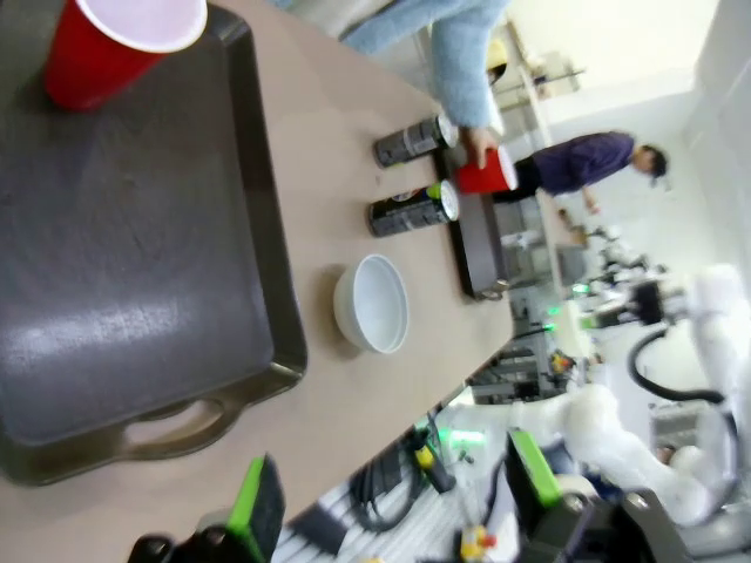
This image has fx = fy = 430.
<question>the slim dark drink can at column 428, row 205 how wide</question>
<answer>About 47 mm across.</answer>
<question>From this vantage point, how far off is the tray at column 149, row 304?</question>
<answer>Approximately 283 mm.</answer>
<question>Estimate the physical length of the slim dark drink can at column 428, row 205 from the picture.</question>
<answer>123 mm end to end.</answer>
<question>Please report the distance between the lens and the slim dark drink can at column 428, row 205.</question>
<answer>I'd estimate 516 mm.</answer>
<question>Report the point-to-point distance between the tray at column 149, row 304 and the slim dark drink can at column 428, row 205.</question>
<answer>roughly 347 mm</answer>
